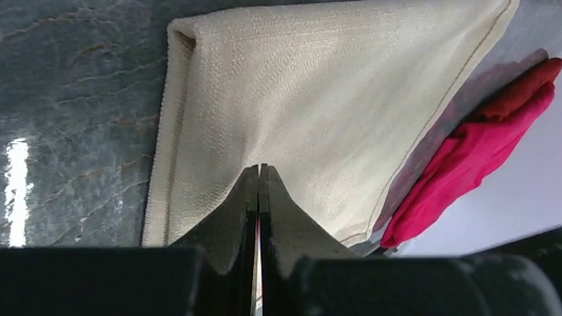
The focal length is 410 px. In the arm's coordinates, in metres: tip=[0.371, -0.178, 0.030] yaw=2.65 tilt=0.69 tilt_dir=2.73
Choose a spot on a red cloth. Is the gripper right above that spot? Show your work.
Red cloth: at (485, 140)
Where the gripper would land: (242, 157)
Error right in the picture ≈ 0.315 m
Error up in the picture ≈ -0.225 m (measured parallel to the ground, though from here the point appears above the landing spot)
Picture right, in the arm's axes = (cos(yaw), sin(yaw)) = (cos(2.65), sin(2.65)) = (-0.882, 0.472)
Picture up, in the arm's axes = (-sin(yaw), cos(yaw)) = (-0.472, -0.882)
Move = error right × picture right + error up × picture up = 0.315 × (-0.882, 0.472) + (-0.225) × (-0.472, -0.882) = (-0.172, 0.347) m
Target = tip + move = (0.371, -0.178) + (-0.172, 0.347) = (0.199, 0.169) m
Distance to move = √((-0.172)² + 0.347²) = 0.387 m
Lined up (within 0.02 m)? 0.387 ≥ 0.02, so no
